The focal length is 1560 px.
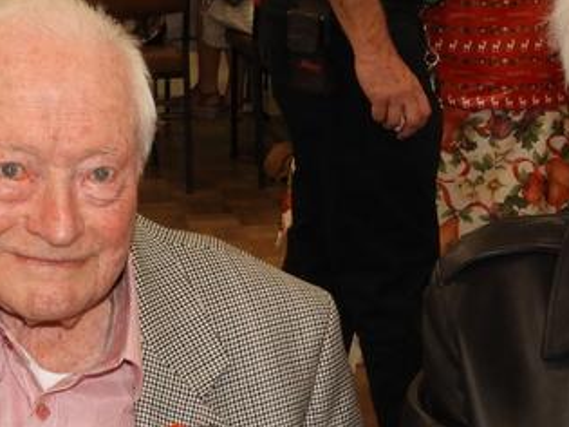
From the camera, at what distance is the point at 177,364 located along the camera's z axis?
2.03m

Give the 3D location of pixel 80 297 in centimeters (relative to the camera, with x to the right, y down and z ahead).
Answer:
(-25, 10, 191)

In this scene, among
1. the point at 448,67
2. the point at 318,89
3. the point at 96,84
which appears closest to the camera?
the point at 96,84

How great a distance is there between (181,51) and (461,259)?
15.6 ft

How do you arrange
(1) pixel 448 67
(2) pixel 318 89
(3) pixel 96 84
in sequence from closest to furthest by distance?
(3) pixel 96 84 → (2) pixel 318 89 → (1) pixel 448 67

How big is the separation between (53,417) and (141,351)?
0.46ft

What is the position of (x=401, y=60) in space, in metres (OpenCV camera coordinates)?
(0.25, -0.32, 3.31)

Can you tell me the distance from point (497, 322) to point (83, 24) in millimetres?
636

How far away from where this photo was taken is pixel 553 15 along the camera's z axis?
2.00m

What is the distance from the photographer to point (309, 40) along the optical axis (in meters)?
3.30

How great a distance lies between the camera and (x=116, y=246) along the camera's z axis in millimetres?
1928

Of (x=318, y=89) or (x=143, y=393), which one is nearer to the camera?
(x=143, y=393)

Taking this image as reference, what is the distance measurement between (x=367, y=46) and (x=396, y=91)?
0.11 metres

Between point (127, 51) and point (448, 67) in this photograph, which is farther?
point (448, 67)

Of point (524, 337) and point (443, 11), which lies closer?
point (524, 337)

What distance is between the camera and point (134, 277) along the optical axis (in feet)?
6.92

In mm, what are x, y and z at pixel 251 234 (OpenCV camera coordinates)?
(-124, 80, 5996)

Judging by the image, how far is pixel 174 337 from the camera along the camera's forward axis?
2.06 m

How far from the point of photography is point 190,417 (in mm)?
2000

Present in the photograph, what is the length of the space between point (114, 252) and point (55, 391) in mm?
201

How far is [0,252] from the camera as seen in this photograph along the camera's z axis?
75.0 inches

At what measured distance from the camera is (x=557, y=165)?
13.6ft

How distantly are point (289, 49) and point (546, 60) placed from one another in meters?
0.90
